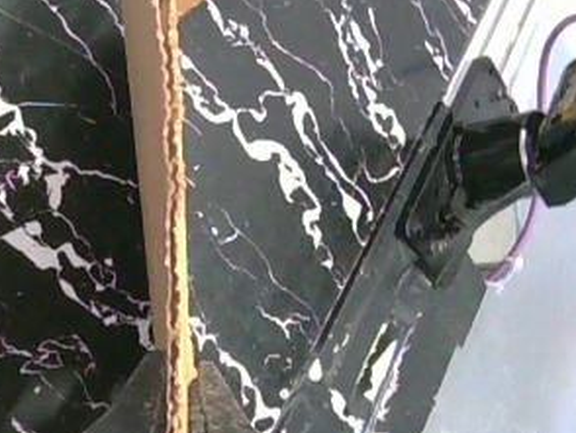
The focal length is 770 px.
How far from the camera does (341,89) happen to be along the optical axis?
1.721 feet

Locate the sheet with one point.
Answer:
(161,98)

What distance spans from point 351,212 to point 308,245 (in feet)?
0.16

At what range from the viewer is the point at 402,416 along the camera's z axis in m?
0.53

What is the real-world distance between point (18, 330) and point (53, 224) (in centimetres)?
5.3

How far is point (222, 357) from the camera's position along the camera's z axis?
0.42m

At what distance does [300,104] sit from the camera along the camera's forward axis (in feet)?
1.62

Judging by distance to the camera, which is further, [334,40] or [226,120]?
[334,40]

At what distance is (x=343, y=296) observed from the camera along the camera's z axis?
0.51 meters

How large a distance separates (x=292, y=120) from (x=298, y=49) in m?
0.05

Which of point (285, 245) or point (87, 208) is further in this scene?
point (285, 245)

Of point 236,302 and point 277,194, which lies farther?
point 277,194

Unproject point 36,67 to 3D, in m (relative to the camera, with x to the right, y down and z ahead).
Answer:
(-0.118, -0.070, 0.355)

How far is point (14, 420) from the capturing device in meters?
0.32

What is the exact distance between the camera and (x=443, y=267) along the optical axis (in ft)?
1.89

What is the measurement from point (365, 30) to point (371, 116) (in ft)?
0.20

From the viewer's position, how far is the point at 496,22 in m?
0.70

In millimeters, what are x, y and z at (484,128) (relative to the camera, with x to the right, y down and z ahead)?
(142, -63, 589)
